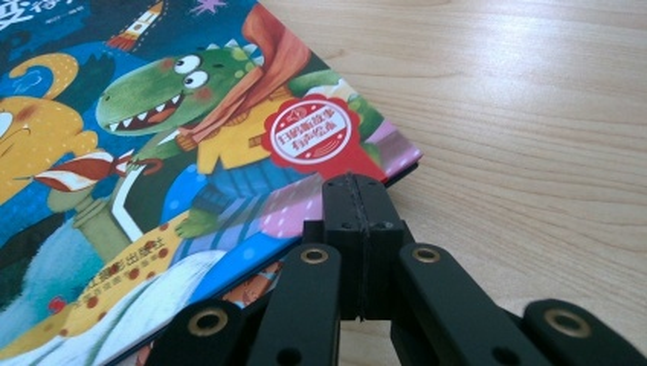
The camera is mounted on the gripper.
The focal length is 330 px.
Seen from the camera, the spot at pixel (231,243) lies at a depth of 9.7 cm.
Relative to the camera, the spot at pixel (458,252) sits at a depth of 12.3 cm.
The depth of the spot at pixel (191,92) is 15.7 cm.
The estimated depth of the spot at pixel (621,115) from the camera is 14.5 cm.
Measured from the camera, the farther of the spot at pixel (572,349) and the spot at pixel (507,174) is the spot at pixel (507,174).
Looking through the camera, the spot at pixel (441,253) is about 7.1 cm away.
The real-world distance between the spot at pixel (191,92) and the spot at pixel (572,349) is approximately 16.2 cm.
